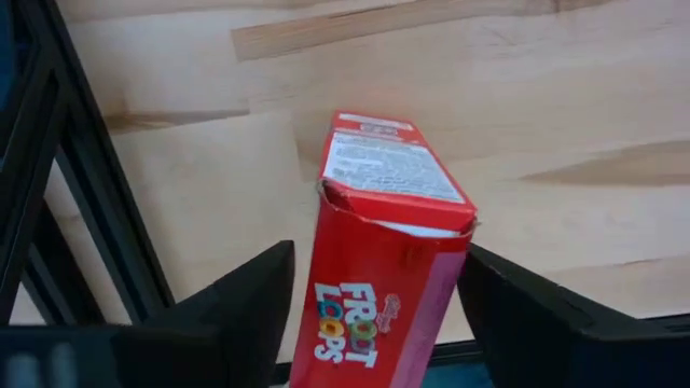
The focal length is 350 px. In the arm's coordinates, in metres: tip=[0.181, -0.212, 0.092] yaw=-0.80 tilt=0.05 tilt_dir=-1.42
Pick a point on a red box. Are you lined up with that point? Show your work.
Red box: at (396, 221)
Spot straight below the gripper: (379, 257)
Offset right in the image ~ 0.001 m
Offset up in the image ~ 0.021 m
Image right, in the arm's axes = (cos(yaw), sin(yaw)) = (cos(-0.80), sin(-0.80)) = (0.697, -0.717)
Image up, in the arm's axes = (-sin(yaw), cos(yaw)) = (0.717, 0.697)
Move = offset right * image right + offset up * image up = 0.001 * (0.697, -0.717) + 0.021 * (0.717, 0.697) = (0.016, 0.014) m
New position = tip + move = (0.181, -0.212) + (0.016, 0.014) = (0.197, -0.198) m
Distance to move = sqrt(0.016**2 + 0.014**2) = 0.021 m
Lined up (within 0.02 m)? 0.021 >= 0.02, so no
